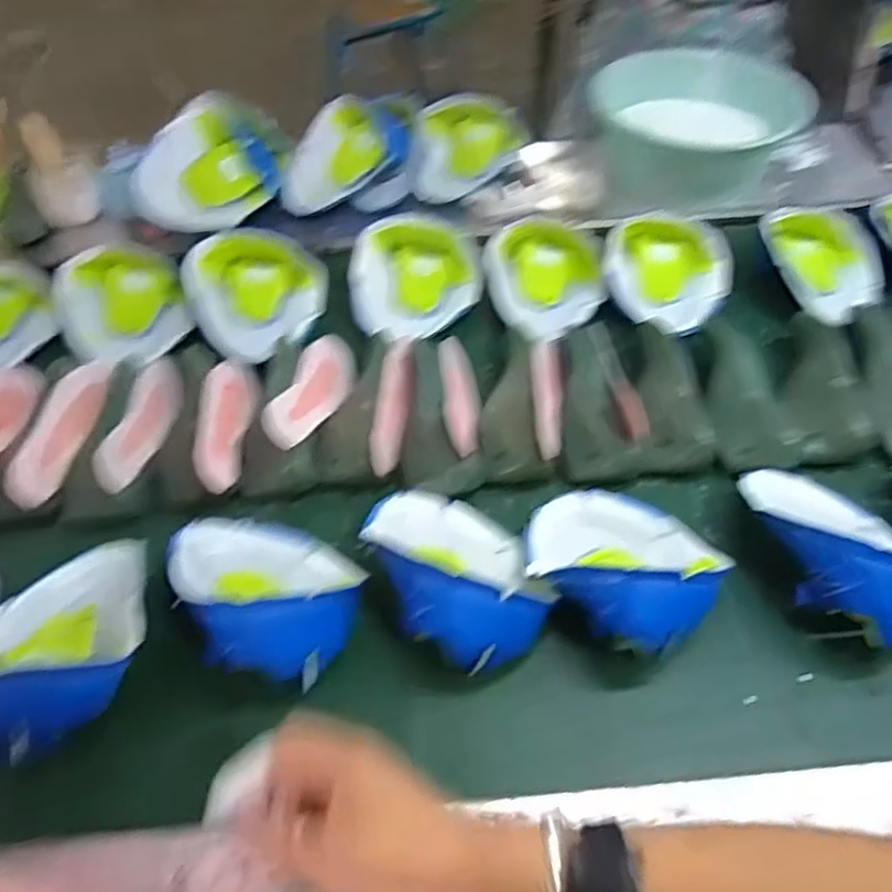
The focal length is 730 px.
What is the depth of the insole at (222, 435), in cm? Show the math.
Edge pixels: (239, 361), (206, 491)
Actual span ≈ 15.1 cm
Apparent span = √((239 − 206)² + (491 − 361)²) = 134 px
Depth = focal length × actual span / apparent span = 730 × 15.1 / 134 = 82.3 cm
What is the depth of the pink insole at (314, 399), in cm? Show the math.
Edge pixels: (346, 343), (276, 446)
Actual span ≈ 14.6 cm
Apparent span = √((346 − 276)² + (446 − 343)²) = 125 px
Depth = focal length × actual span / apparent span = 730 × 14.6 / 125 = 85.3 cm
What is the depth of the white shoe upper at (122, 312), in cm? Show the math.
Edge pixels: (55, 311), (189, 312)
Actual span ≈ 17.4 cm
Apparent span = √((189 − 55)² + (312 − 311)²) = 134 px
Depth = focal length × actual span / apparent span = 730 × 17.4 / 134 = 94.8 cm
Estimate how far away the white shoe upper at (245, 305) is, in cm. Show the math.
Edge pixels: (181, 284), (329, 284)
Actual span ≈ 19.5 cm
Apparent span = 329 − 181 = 148 px
Depth = focal length × actual span / apparent span = 730 × 19.5 / 148 = 96.2 cm
